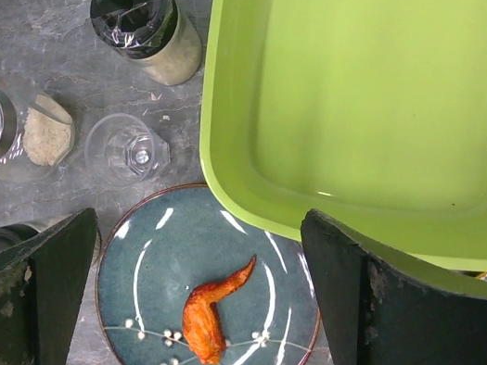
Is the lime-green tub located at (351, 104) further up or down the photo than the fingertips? up
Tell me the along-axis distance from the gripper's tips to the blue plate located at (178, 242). 3.7 inches
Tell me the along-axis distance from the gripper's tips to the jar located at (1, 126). 5.3 inches
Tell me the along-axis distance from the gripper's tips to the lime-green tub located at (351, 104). 6.9 inches
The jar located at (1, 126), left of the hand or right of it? left
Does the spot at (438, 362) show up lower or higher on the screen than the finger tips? lower
